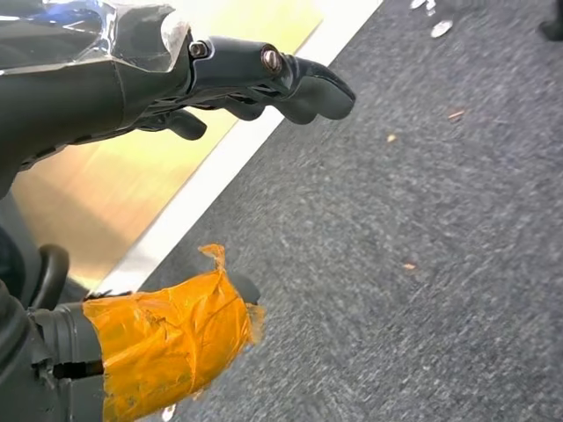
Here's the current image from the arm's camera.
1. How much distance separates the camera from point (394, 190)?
56.1cm
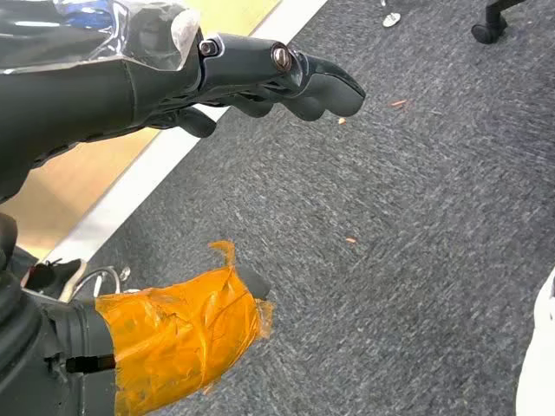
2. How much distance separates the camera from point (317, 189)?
61.0cm
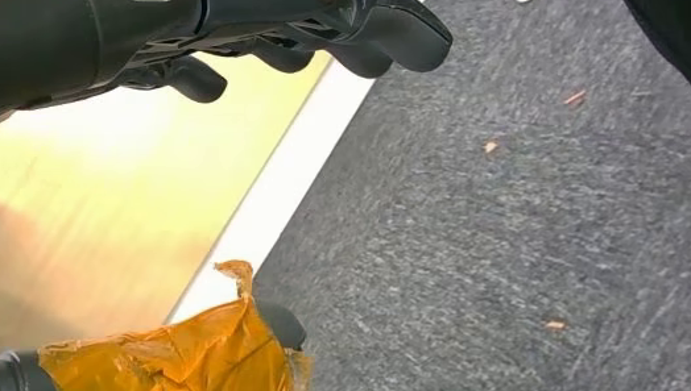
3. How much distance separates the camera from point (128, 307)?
77.8cm
